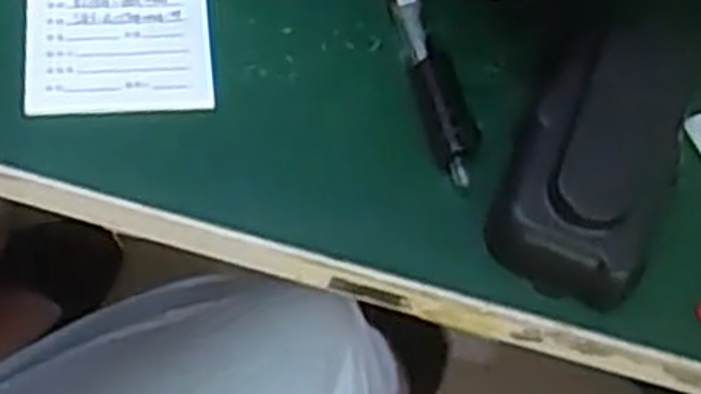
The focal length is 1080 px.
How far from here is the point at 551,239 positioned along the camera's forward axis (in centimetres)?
35.1

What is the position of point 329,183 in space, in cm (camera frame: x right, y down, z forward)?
(-0.7, -0.4, 36.6)

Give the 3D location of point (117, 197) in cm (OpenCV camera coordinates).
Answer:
(-7.6, 0.0, 34.9)

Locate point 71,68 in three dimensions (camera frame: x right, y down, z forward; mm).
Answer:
(-98, -45, 372)

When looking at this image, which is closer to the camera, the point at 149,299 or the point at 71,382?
the point at 71,382

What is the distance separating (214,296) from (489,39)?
231 millimetres

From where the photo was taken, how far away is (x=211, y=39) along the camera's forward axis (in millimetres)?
391

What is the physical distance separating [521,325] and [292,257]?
7.7cm

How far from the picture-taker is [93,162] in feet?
1.165

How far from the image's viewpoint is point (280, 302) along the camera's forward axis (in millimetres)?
561

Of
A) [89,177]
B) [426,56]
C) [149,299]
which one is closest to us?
[89,177]

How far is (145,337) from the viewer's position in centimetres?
53.7

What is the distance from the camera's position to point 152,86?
373 millimetres

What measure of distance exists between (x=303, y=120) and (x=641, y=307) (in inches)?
5.04

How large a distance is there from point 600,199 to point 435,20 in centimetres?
9.9

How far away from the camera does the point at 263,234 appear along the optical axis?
0.353 m

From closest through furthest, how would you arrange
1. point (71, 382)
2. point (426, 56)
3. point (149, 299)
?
1. point (426, 56)
2. point (71, 382)
3. point (149, 299)

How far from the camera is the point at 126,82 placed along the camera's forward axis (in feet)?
1.220

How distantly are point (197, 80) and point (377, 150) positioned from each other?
6.8cm

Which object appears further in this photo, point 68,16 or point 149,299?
point 149,299

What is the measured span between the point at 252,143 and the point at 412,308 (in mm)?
78

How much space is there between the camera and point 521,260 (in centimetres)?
35.6
